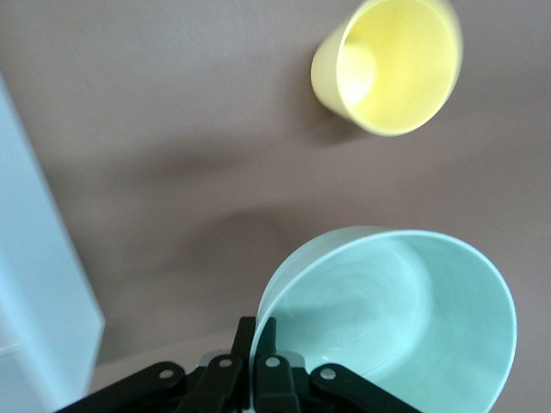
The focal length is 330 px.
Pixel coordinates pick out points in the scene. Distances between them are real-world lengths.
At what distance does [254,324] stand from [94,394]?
6.9 centimetres

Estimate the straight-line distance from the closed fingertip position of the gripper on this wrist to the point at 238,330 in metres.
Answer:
0.021

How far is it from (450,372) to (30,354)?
8.75 inches

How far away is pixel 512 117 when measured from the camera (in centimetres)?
30.0

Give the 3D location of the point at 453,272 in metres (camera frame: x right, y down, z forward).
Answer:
(0.089, 0.032, 0.169)

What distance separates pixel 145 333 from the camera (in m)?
0.296

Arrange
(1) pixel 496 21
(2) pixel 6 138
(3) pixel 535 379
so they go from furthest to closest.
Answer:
(3) pixel 535 379
(1) pixel 496 21
(2) pixel 6 138

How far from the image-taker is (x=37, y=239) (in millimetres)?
208

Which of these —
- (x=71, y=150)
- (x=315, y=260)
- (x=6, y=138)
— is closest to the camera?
(x=315, y=260)

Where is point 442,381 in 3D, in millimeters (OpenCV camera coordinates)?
(88, 92, 178)

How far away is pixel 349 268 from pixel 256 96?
143 mm

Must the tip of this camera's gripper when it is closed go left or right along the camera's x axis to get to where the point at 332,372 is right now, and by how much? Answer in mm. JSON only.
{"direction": "right", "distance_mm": 28}

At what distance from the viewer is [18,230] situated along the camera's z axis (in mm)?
189

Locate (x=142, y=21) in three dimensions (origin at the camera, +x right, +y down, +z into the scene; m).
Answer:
(-0.087, -0.121, 0.213)

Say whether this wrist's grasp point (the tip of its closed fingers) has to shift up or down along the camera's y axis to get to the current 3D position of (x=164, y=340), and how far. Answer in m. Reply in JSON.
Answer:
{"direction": "down", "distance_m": 0.057}

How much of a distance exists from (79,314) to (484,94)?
1.214 ft

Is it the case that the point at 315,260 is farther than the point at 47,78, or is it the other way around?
the point at 47,78

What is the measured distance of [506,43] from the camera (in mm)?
273

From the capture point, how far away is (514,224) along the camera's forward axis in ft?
1.138

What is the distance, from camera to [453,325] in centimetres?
18.1

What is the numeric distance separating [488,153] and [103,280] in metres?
0.358

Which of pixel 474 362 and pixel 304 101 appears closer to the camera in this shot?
pixel 474 362

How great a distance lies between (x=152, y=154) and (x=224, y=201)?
0.064 meters

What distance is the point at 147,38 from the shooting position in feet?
0.710

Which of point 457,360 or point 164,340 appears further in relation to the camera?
point 164,340

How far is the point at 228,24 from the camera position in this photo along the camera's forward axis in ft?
0.734

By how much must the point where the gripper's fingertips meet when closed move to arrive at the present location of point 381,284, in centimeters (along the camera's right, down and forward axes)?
(6.8, -2.1, 2.0)
